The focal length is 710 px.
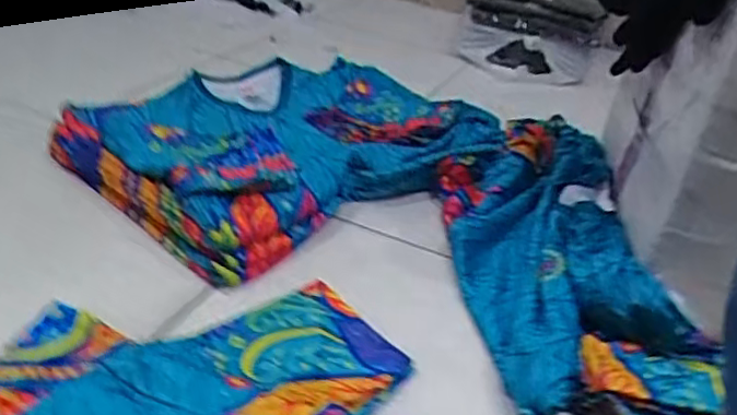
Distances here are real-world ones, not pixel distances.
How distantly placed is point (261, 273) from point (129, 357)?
18.4 centimetres

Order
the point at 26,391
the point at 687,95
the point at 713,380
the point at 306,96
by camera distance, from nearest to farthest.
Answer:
1. the point at 26,391
2. the point at 713,380
3. the point at 687,95
4. the point at 306,96

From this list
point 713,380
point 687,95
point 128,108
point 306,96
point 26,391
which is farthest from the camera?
point 306,96

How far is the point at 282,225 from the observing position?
79.1cm

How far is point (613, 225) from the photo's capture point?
2.792 ft

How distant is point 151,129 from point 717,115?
0.621 m

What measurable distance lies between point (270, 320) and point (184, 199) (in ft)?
0.537

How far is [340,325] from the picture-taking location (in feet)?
2.349

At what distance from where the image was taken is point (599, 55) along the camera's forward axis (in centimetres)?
158.5

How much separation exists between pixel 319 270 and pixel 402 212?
0.175 metres

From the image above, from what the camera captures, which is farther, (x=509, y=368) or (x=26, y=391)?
(x=509, y=368)

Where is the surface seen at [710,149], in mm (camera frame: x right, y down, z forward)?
(332, -57, 687)

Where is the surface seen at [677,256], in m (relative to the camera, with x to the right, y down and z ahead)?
(0.314, 0.050, 0.720)

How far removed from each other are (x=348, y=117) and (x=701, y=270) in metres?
0.519

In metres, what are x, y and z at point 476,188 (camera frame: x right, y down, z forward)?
(0.145, -0.026, 0.955)

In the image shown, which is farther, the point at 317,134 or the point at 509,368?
the point at 317,134

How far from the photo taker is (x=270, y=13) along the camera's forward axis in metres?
1.418

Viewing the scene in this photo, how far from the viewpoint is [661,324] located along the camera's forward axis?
0.682 meters

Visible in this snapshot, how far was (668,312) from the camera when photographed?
677mm

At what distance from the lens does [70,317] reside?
2.105 ft

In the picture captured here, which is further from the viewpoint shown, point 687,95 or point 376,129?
point 376,129

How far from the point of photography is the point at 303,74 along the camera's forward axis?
3.608ft

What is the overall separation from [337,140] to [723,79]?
1.604 ft
